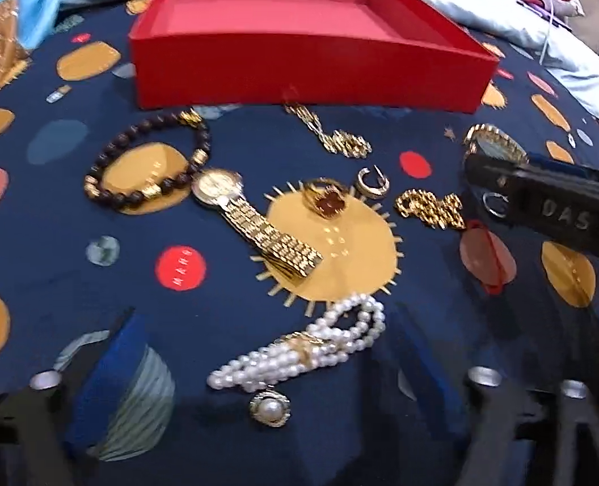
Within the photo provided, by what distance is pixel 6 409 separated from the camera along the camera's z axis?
0.054 meters

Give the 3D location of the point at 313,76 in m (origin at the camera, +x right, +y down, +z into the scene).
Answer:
(0.010, -0.097, 0.188)

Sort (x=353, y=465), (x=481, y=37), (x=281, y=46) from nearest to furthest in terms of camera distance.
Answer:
(x=353, y=465)
(x=281, y=46)
(x=481, y=37)

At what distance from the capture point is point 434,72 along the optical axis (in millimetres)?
196

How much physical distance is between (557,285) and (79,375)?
0.220 metres

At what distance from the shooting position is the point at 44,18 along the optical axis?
24.8 cm

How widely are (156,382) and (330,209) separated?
10.4 centimetres

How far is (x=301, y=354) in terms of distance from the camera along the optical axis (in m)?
0.110

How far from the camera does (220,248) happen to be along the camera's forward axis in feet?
0.468

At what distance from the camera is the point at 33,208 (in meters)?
0.135

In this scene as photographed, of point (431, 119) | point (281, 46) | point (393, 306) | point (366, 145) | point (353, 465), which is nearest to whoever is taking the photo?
point (353, 465)

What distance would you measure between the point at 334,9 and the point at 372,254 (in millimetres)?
319

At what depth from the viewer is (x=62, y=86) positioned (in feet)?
0.641

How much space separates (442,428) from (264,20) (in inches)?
13.36

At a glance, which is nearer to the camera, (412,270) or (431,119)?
(412,270)

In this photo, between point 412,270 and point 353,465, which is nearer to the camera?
point 353,465

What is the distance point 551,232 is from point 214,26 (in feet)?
0.985

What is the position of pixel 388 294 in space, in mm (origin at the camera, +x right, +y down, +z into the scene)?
(38, 22, 143)

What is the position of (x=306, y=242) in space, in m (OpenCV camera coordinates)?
(0.003, 0.000, 0.151)

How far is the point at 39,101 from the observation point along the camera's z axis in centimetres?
18.4

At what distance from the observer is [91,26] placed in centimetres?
25.9

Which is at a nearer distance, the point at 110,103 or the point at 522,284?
the point at 522,284

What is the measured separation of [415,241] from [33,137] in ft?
0.748
